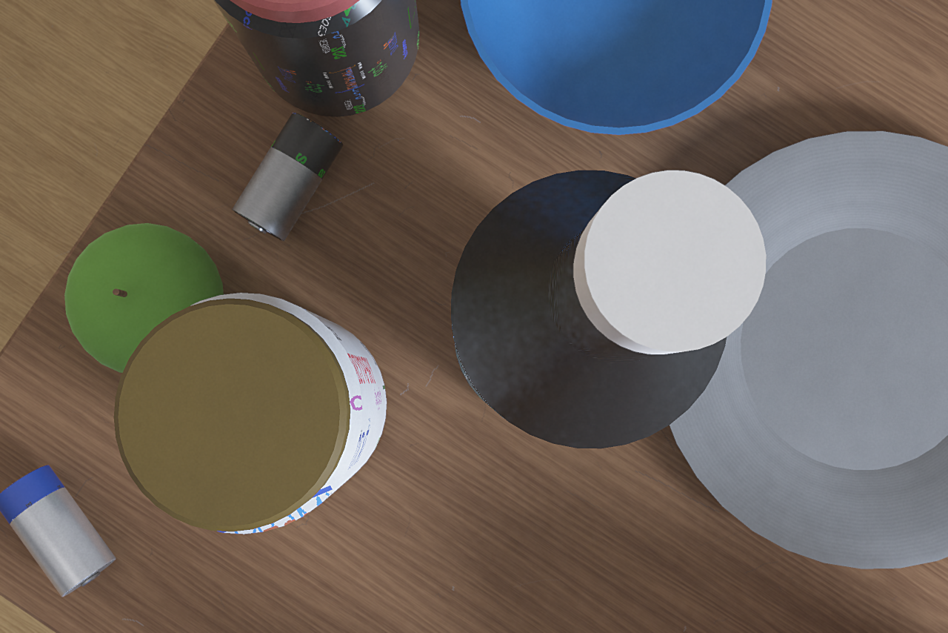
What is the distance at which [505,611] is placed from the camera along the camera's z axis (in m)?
0.469

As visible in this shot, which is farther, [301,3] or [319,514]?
[319,514]

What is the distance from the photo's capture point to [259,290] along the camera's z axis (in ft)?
1.562

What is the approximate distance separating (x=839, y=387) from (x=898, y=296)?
0.159 ft

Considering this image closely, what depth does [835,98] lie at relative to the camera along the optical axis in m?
0.485

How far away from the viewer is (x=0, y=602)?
49.40 inches

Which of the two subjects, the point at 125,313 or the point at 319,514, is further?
the point at 319,514

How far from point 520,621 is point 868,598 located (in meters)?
0.154

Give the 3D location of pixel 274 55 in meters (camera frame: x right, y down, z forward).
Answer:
(-0.073, -0.096, 0.392)

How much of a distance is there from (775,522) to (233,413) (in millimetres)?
246

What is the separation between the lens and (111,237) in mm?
429

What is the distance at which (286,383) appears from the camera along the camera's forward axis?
0.333 meters

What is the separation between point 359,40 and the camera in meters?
0.386

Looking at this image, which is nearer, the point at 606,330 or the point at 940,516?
the point at 606,330

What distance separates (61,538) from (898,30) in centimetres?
42.8

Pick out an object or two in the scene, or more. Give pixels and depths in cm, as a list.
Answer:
- bottle (616, 290): 17.6 cm
- battery (55, 530): 44.4 cm

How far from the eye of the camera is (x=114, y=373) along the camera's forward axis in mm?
473

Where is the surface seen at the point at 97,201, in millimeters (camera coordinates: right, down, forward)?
(-452, -137, 1285)
